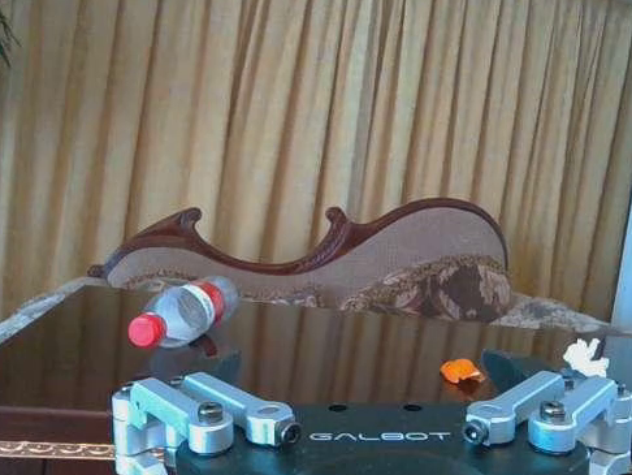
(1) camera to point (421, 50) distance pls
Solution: about 8.7 feet
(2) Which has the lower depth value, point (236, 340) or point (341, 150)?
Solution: point (236, 340)
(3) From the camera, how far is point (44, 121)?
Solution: about 7.7 feet
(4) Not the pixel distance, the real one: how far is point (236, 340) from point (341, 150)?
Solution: about 6.7 feet
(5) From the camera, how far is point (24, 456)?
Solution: about 1.3 feet
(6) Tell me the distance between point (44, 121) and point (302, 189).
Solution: about 3.9 feet
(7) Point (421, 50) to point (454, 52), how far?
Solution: about 0.6 feet
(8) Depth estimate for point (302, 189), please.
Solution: about 8.4 feet
